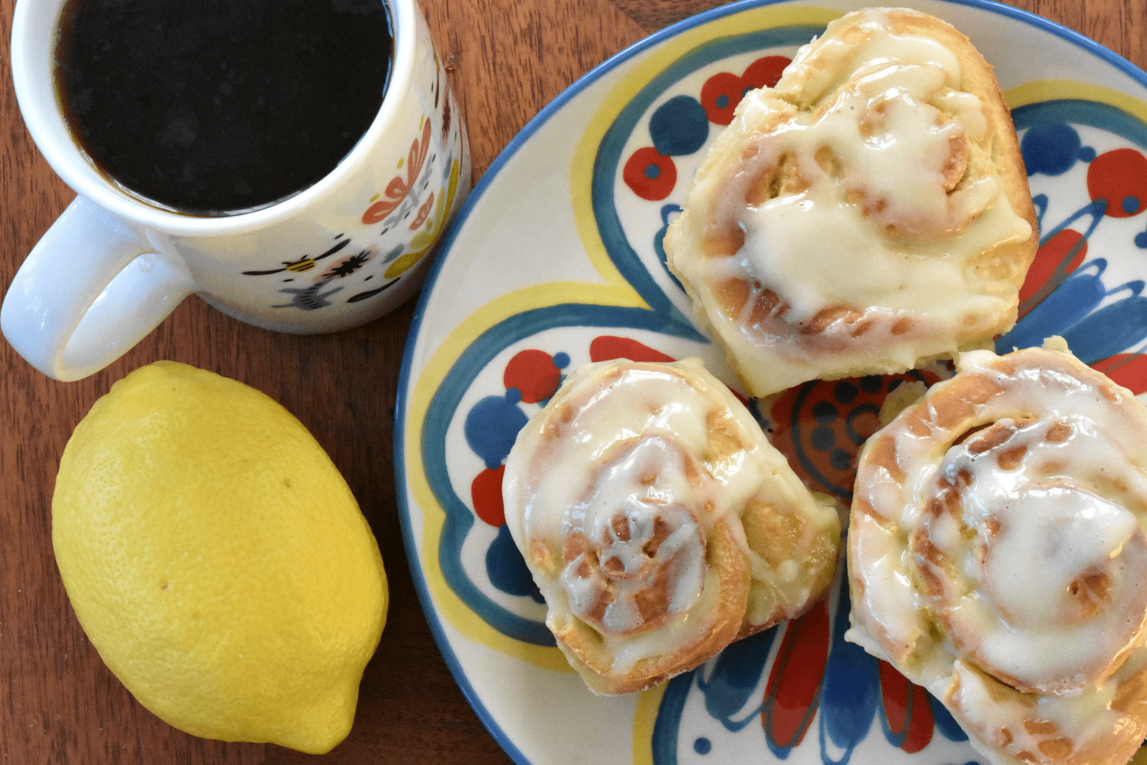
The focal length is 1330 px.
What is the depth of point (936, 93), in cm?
27.4
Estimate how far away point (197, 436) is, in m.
0.270
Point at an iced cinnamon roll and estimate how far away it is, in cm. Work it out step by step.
Pixel: (858, 208)
Opposite edges: (737, 373), (979, 53)
Apparent size = sqrt((979 - 737)^2 + (373 - 53)^2) = 401 px
True size: about 8.3 cm
Depth = focal length * true size / apparent size = 1330 * 8.3 / 401 = 27.5 cm
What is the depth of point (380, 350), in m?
0.314
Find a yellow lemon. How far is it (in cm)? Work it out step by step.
Pixel: (217, 561)
Opposite edges: (117, 382), (327, 750)
Apparent size = sqrt((327 - 117)^2 + (750 - 382)^2) = 424 px
True size: about 8.5 cm
Depth = focal length * true size / apparent size = 1330 * 8.5 / 424 = 26.7 cm
